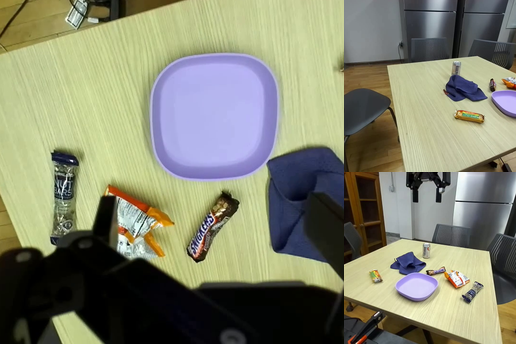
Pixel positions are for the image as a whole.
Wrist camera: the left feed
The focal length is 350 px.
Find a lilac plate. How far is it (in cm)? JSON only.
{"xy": [215, 114], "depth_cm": 53.1}
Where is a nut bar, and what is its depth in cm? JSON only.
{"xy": [64, 196], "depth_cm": 55.6}
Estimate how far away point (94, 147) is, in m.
0.553
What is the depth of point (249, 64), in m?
0.497
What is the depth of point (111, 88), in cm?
52.4
